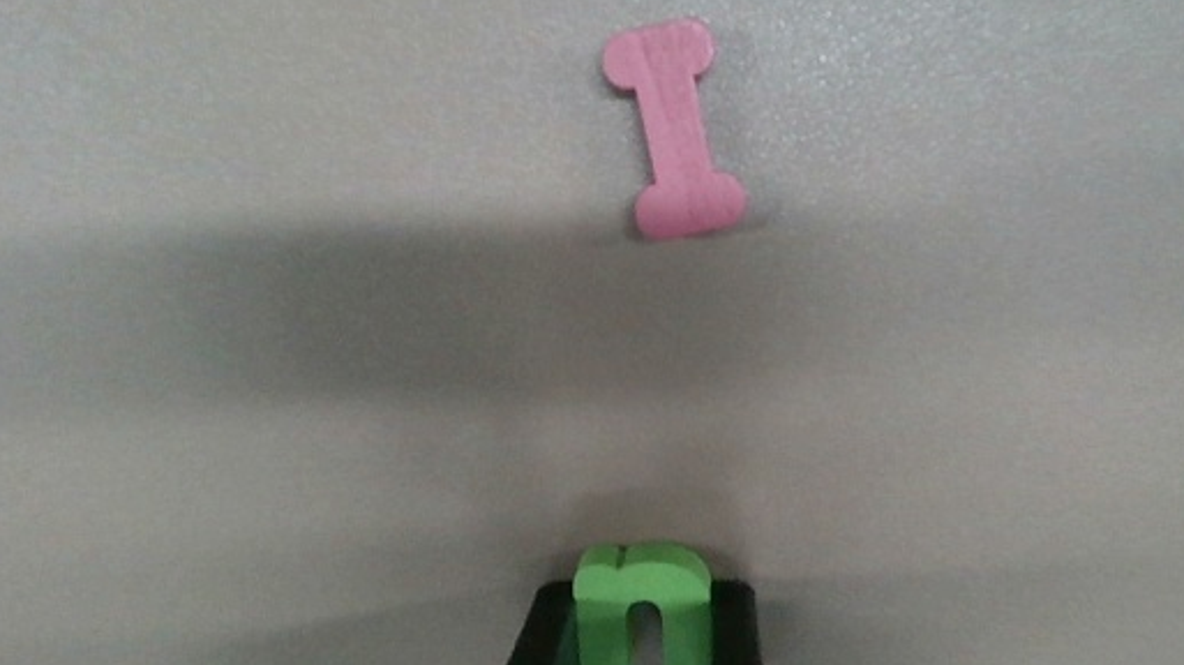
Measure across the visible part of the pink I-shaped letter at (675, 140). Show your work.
Real span ≈ 3.2 cm
Edge pixels: (651, 25), (696, 235)
Span in pixels = √((696 - 651)² + (235 - 25)²) = 215 px
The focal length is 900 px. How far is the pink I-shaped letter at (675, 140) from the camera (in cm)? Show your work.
Distance from the camera = focal length × real span / span in pixels = 900 × 3.2 / 215 = 13.4 cm
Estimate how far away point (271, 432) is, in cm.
14.9
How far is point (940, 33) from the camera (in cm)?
14.2
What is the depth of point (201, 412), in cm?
14.8
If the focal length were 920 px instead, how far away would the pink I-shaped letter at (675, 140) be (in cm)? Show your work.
Distance from the camera = focal length × real span / span in pixels = 920 × 3.2 / 215 = 13.7 cm
